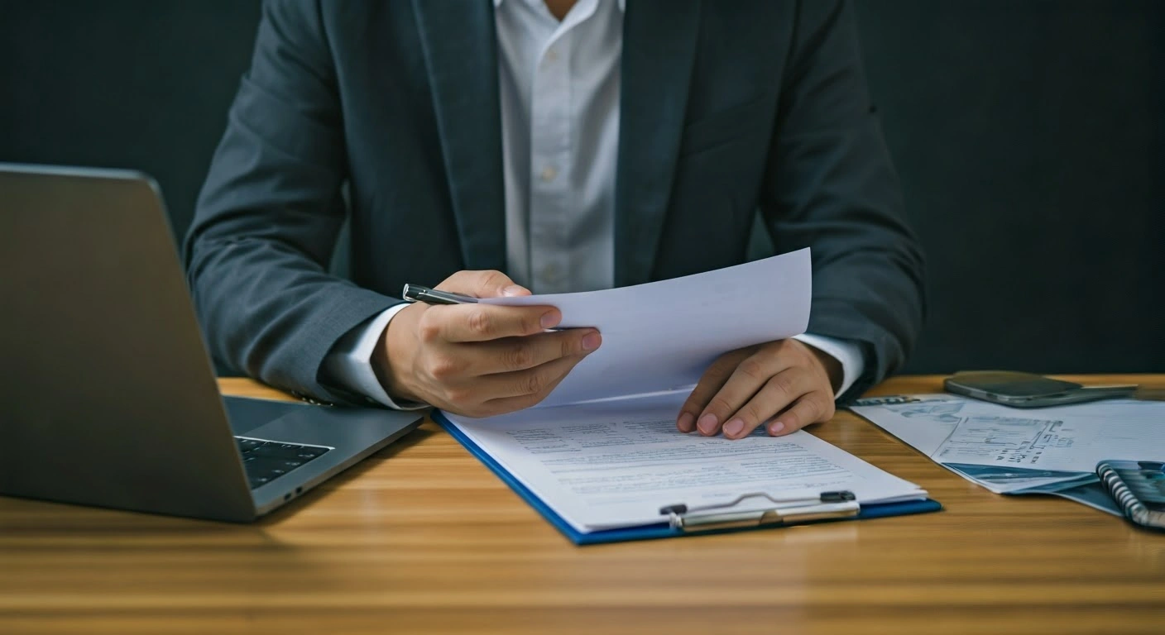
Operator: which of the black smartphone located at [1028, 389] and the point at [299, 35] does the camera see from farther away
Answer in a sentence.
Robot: Comparing how far the black smartphone located at [1028, 389] and the point at [299, 35] are from the camera, the farther is the point at [299, 35].
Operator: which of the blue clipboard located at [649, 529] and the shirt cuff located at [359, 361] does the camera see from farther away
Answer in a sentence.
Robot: Comparing how far the blue clipboard located at [649, 529] and the shirt cuff located at [359, 361] are from the camera, the farther is the shirt cuff.
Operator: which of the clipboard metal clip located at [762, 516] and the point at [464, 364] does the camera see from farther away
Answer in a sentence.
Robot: Comparing how far the clipboard metal clip located at [762, 516] and the point at [464, 364] are from the camera, the farther is the point at [464, 364].
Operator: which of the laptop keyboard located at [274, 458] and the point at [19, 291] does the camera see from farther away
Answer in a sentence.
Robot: Comparing how far the laptop keyboard located at [274, 458] and the point at [19, 291] are from the camera, the farther is the laptop keyboard located at [274, 458].
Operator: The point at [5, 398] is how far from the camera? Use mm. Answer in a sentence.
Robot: Along the camera's viewing axis, the point at [5, 398] is 870 mm out.
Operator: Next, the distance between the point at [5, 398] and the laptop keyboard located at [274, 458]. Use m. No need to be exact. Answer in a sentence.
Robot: Measured in 3D, the distance from the point at [5, 398] to the laptop keyboard located at [274, 458] is 0.18 m.
